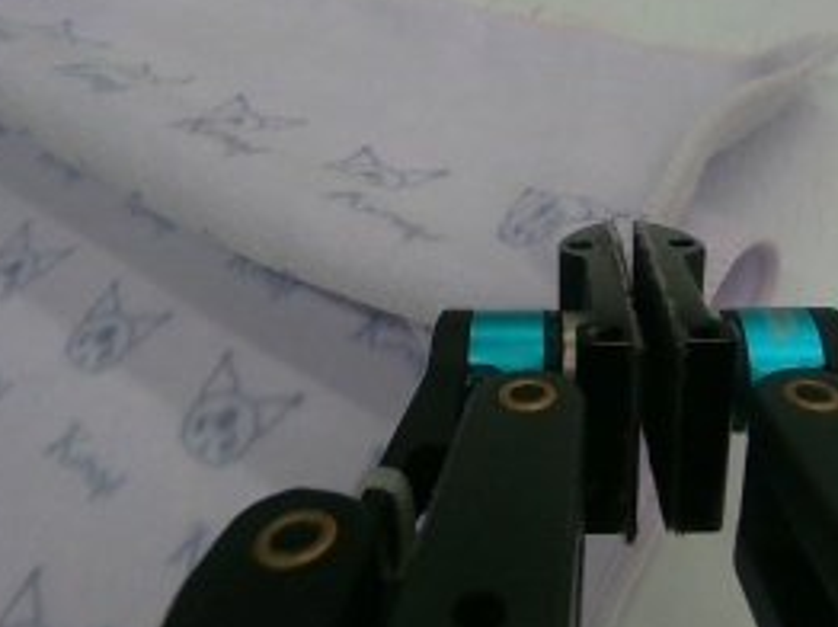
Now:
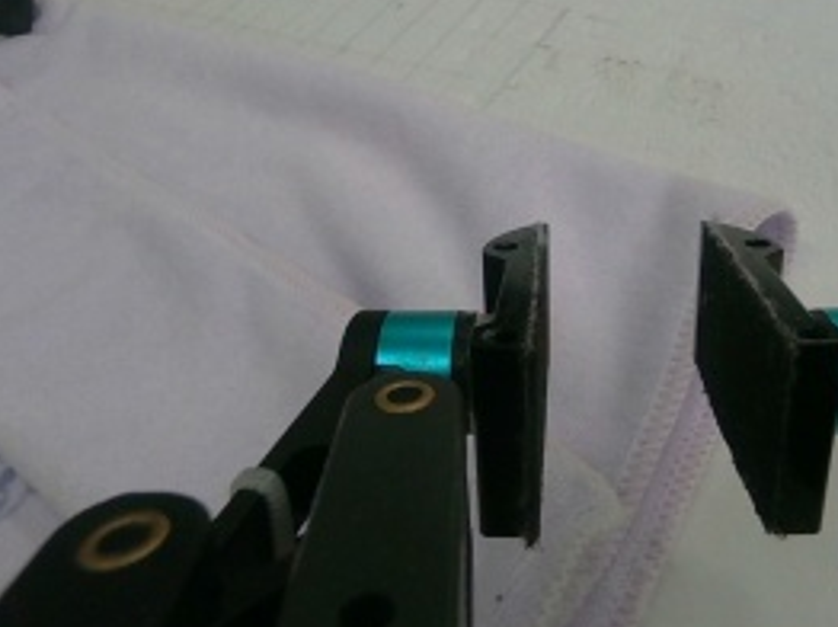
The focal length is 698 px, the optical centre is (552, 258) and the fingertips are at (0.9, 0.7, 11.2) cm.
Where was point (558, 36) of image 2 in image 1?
[531, 37]
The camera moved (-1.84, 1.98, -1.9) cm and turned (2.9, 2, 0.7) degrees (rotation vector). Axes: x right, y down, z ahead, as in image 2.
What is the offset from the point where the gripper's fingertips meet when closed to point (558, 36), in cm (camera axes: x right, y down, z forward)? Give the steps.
Same point in image 1: (531, 37)
Lens distortion: small
Without the rotation = (531, 37) rotated by (-2.9, -2, -0.7) degrees = (505, 75)
Shift in x = 505 - 558 = -53 px
Pixels from centre = 505 - 552 = -47 px
Depth = (focal length * move right - pixels from centre * move ahead) / shift = (698 * (-1.84) - (-47) * (-1.9)) / (-53) = (-1284.32 - 89.3) / (-53) = -1373.62 / (-53) = 25.9 cm
Right of the camera = (x - centre x) * depth / focal length = (558 - 552) * 25.9 / 698 = 0.2 cm
Down from the camera = (y - centre y) * depth / focal length = (36 - 258) * 25.9 / 698 = -8.2 cm
From the fingertips = (right, down, depth) - fingertips = (0.2, -8.2, 25.9) - (0.9, 0.7, 11.2) = (-0.7, -8.9, 14.7) cm
Is that point where the fingertips would close? no
